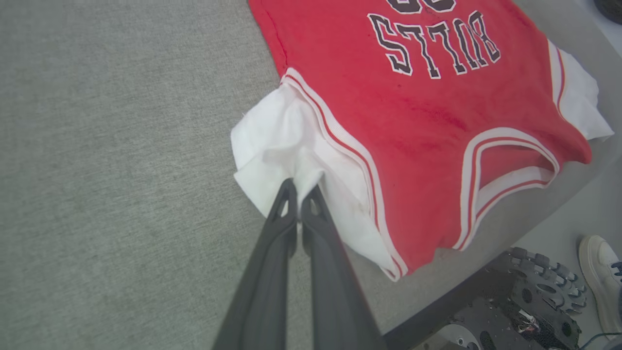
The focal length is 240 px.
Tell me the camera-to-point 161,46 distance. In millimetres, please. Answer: Approx. 167 millimetres
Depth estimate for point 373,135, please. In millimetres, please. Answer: Approx. 181 millimetres
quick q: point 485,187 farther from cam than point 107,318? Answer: Yes
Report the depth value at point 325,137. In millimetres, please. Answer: Approx. 171 millimetres
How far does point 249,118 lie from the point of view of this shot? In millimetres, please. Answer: Approx. 156 millimetres
